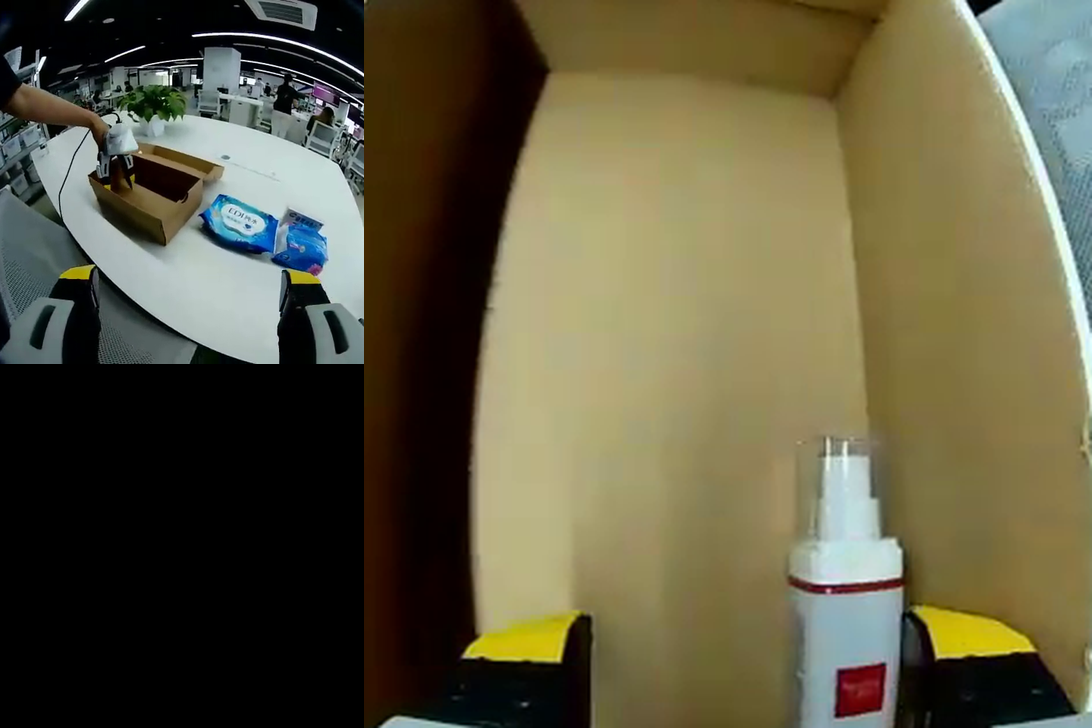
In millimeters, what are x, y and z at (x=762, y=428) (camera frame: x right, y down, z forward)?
(11, 20, 148)

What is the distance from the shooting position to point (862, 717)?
0.334 ft

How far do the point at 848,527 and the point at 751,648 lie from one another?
5.0cm

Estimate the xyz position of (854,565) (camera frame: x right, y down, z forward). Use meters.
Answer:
(0.032, 0.051, 0.115)

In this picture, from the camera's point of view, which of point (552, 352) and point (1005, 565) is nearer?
point (1005, 565)

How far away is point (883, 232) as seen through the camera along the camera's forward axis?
0.150 meters

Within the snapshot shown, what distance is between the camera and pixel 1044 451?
7.8cm

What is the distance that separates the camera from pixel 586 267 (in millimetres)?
151

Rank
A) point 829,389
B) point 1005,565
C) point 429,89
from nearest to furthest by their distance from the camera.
point 1005,565 → point 429,89 → point 829,389

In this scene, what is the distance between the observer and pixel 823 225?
0.173 m

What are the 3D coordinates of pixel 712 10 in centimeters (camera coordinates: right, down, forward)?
(-0.8, -13.1, 14.6)

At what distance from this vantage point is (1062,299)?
2.98 inches

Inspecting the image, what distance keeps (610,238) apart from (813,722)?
158 millimetres

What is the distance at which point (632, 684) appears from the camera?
0.120 metres

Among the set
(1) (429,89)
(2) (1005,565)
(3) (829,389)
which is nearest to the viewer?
(2) (1005,565)

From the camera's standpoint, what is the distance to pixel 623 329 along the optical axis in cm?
14.8

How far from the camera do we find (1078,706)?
2.14 inches

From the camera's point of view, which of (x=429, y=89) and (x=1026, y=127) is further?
(x=429, y=89)

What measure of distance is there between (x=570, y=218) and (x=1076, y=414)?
15.3cm

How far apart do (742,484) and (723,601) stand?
3.6cm

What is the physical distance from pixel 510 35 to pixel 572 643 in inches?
7.83

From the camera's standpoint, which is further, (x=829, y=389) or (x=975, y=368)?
(x=829, y=389)

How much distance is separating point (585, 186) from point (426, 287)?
6.4cm
